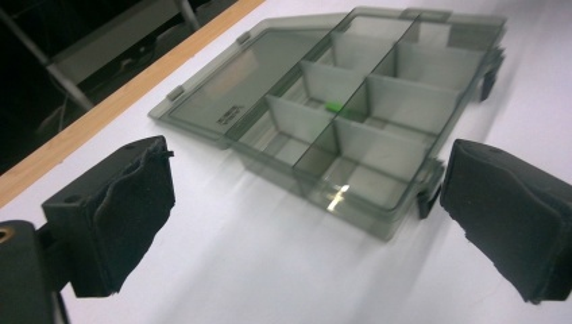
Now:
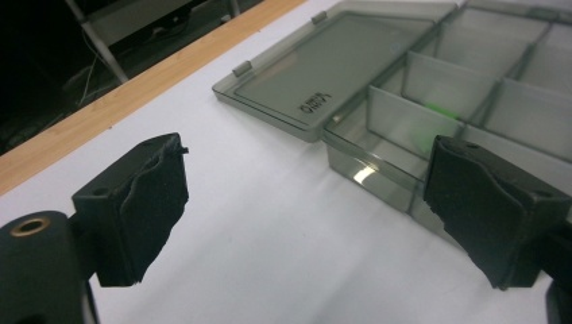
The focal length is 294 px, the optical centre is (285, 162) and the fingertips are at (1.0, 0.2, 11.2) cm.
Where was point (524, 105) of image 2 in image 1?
[390, 94]
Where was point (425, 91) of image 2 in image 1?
[323, 92]
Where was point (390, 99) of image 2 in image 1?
[282, 104]
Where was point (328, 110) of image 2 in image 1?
[235, 120]
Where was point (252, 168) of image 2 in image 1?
[182, 179]
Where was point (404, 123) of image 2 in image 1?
[300, 123]
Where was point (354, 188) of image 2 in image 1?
[265, 183]
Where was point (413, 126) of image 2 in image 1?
[307, 124]
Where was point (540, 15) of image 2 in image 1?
[409, 16]
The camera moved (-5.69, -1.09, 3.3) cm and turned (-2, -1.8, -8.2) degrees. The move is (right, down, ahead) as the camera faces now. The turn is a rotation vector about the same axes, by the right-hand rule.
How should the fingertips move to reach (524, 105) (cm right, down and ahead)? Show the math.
Same point in image 1: (390, 94)
Lens distortion: small
With the camera's turn undone = (390, 94) rotated by (2, 1.8, 8.2) degrees = (411, 99)
Disparity in x = 411 - 524 = -113 px
Pixels from centre = 411 - 285 = 126 px
Depth = (focal length · move right - pixels from centre · move ahead) / disparity = (294 · (-5.69) - 126 · 3.3) / (-113) = (-1672.86 - 415.8) / (-113) = -2088.66 / (-113) = 18.5 cm
Right of the camera ≈ 15.2 cm
Down from the camera ≈ -3.6 cm
From the fingertips = (right, down, depth) - fingertips = (15.2, -3.6, 18.5) - (1.0, 0.2, 11.2) = (14.2, -3.8, 7.3) cm
Between the fingers? no
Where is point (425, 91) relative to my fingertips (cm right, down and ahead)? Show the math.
Same point in image 1: (323, 92)
Lens distortion: small
With the camera's turn undone = (323, 92) rotated by (2, 1.8, 8.2) degrees = (343, 88)
Disparity in x = 343 - 425 = -82 px
Pixels from centre = 343 - 285 = 58 px
Depth = (focal length · move right - pixels from centre · move ahead) / disparity = (294 · (-5.69) - 58 · 3.3) / (-82) = (-1672.86 - 191.4) / (-82) = -1864.26 / (-82) = 22.7 cm
Right of the camera = (x - centre x) · depth / focal length = (425 - 285) · 22.7 / 294 = 10.8 cm
Down from the camera = (y - centre y) · depth / focal length = (91 - 162) · 22.7 / 294 = -5.5 cm
From the fingertips = (right, down, depth) - fingertips = (10.8, -5.5, 22.7) - (1.0, 0.2, 11.2) = (9.8, -5.7, 11.5) cm
Between the fingers? no
